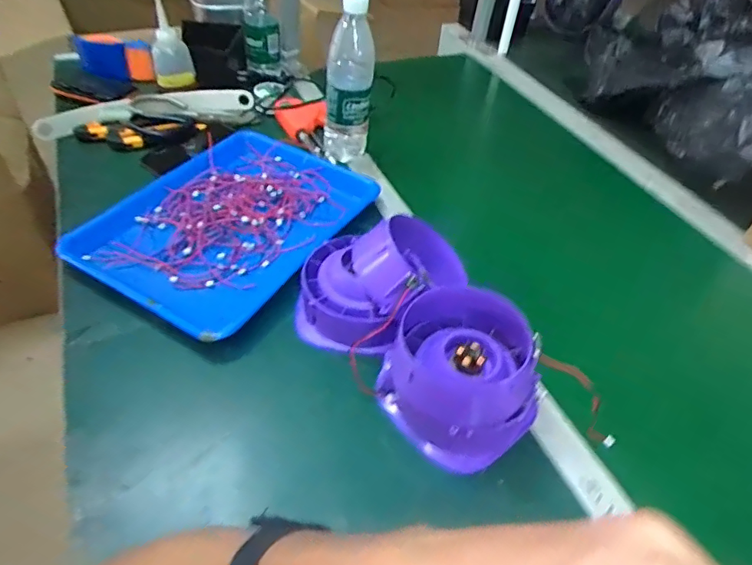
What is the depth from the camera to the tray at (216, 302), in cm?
65.8
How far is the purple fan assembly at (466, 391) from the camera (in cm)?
48.6
